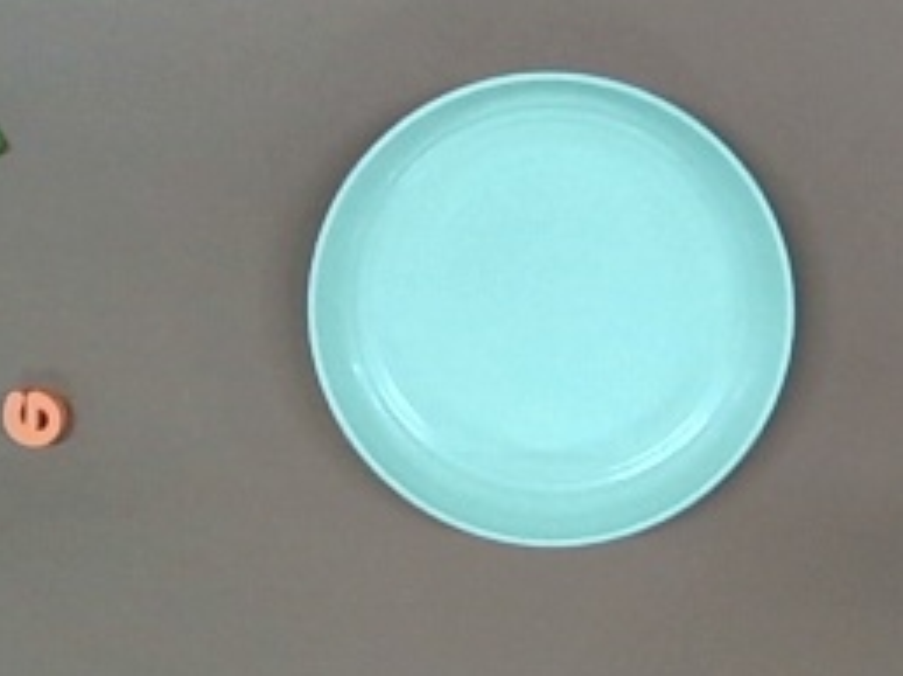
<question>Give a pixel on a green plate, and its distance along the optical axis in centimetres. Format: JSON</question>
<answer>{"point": [551, 309], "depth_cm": 57}</answer>
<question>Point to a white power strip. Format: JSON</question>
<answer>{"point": null}</answer>
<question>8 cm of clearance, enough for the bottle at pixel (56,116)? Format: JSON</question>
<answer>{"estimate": null}</answer>
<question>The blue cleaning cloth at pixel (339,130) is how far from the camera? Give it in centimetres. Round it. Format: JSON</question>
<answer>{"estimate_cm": null}</answer>
